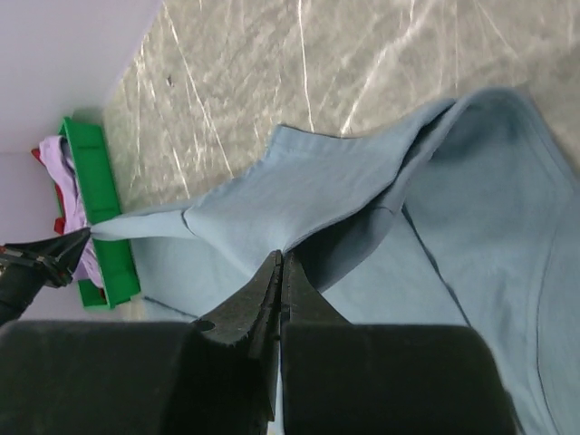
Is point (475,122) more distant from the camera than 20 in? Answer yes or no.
No.
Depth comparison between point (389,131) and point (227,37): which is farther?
Point (227,37).
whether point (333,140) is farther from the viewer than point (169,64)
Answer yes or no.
No.
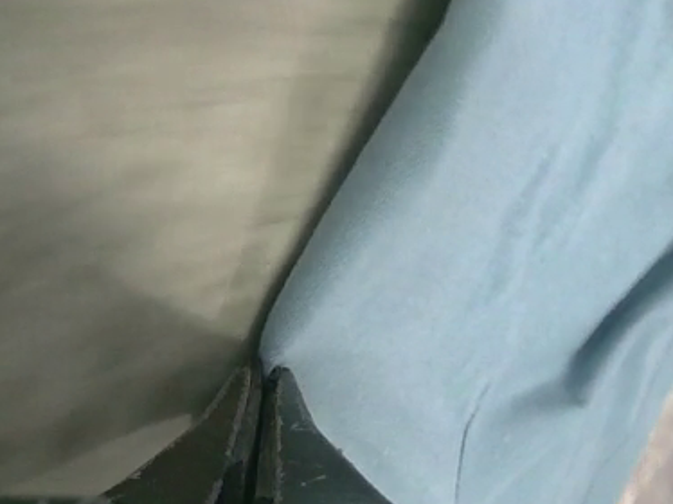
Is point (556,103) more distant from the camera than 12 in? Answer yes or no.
No.
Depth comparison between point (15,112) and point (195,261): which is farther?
Point (195,261).
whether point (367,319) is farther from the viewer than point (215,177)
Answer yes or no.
Yes.
